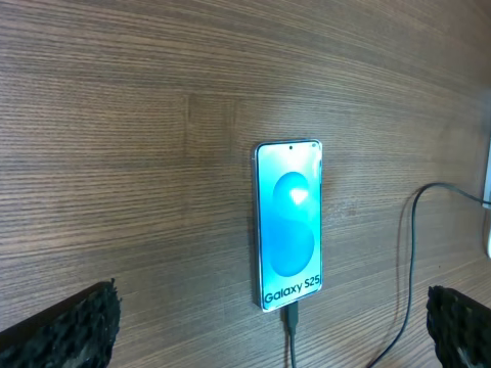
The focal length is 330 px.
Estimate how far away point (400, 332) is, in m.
0.444
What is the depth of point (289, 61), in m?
0.278
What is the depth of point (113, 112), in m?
0.202
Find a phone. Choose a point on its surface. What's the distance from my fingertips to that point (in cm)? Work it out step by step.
Where the fingertips would meet: at (276, 302), depth ≈ 9.5 cm
Phone: at (286, 162), depth ≈ 27.6 cm
Ahead = object depth - fingertip depth = 27.6 - 9.5 = 18.1 cm
Right of the fingertips ≈ 0.7 cm
Down from the fingertips ≈ -5.3 cm
Distance = √(ahead² + right² + down²) = √(18.1² + 0.7² + (-5.3)²) = 18.9 cm
